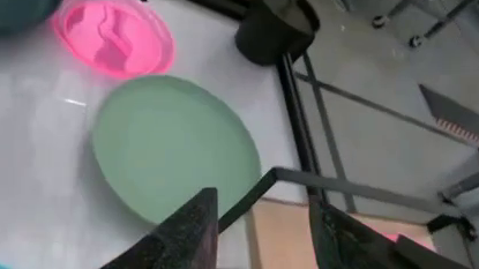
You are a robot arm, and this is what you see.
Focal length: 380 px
Operator: in the photo, which way should the gripper shift sideways to get out of the way of the pink plate at 111,31?
(1) left
(2) right
Robot: 2
Operator: Would moving the gripper left take it away from the pale green plate at 172,142?
(1) Yes
(2) No
Robot: 2
Operator: If the pale green plate at 172,142 were slid to the pink plate at 111,31, which way would it move in the image, down or up?
(1) up
(2) down
Robot: 1
